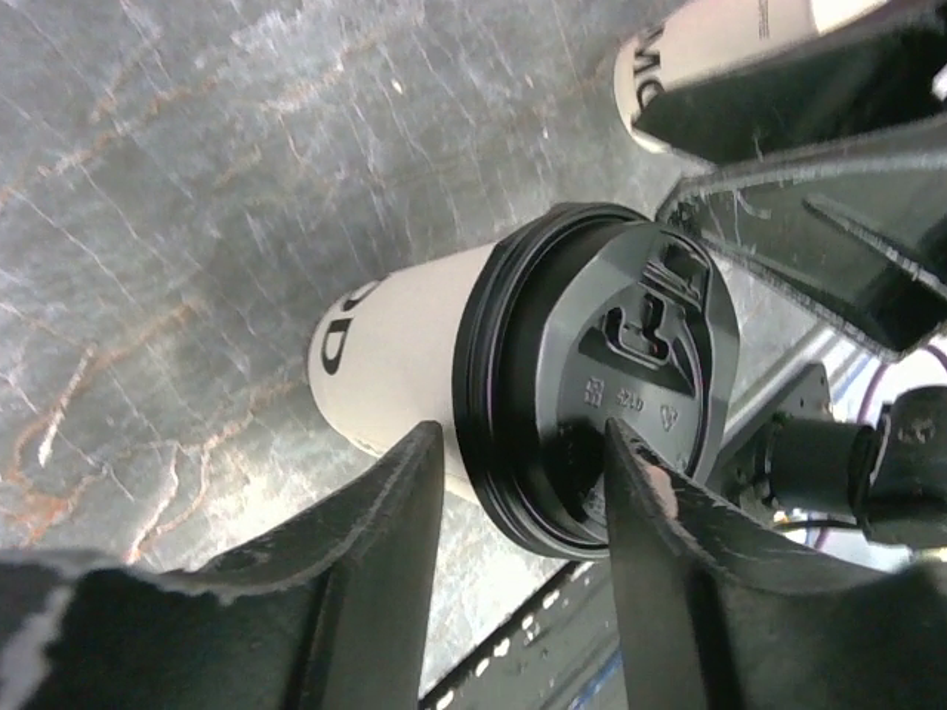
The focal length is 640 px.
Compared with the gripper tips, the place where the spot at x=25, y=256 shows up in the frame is higher.
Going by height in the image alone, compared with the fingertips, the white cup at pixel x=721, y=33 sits higher.
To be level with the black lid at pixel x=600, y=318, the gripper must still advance 0.016 metres.
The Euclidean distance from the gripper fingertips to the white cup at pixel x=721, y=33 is 0.225 metres.
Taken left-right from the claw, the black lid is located 0.018 metres to the right.
